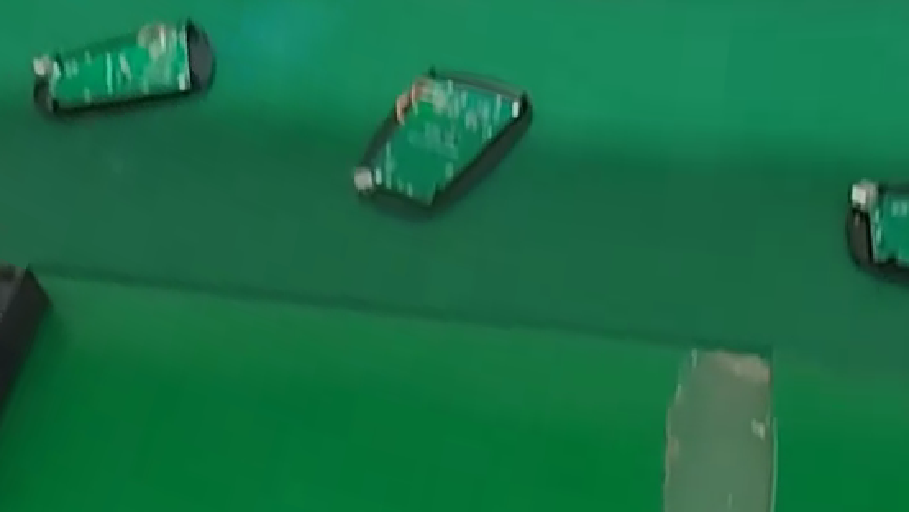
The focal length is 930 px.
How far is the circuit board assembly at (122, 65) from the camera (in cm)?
52.0
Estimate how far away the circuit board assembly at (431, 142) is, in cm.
45.7
